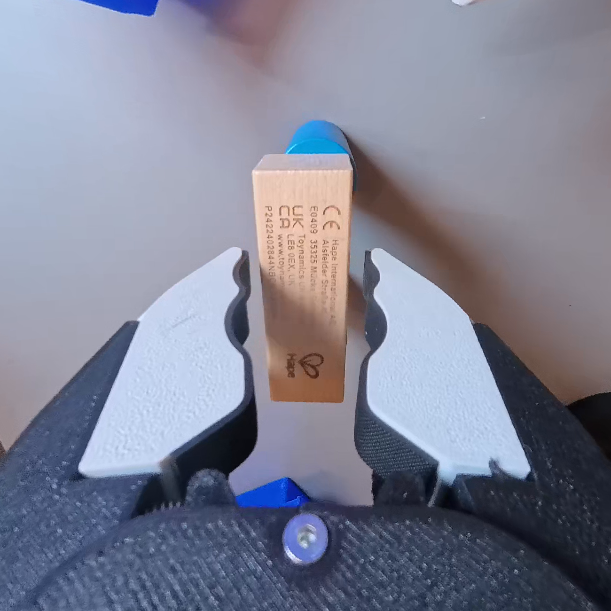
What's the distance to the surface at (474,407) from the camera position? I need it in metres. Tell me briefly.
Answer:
In camera coordinates, the surface at (474,407) has a depth of 0.074 m.
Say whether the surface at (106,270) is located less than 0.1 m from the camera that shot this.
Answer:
no
